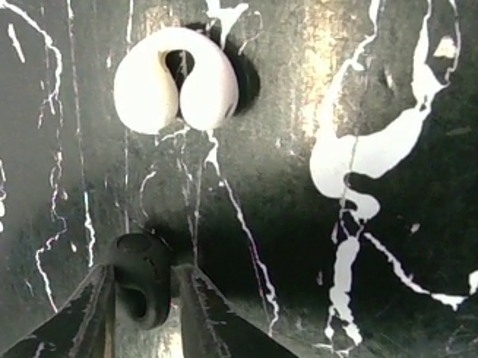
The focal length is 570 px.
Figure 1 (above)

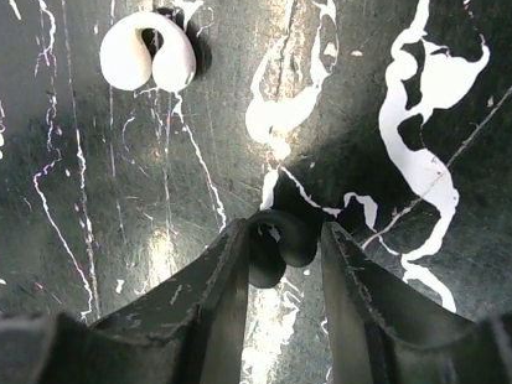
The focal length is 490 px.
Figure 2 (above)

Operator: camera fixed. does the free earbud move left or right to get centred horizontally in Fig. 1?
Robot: right
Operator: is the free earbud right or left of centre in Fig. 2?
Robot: left
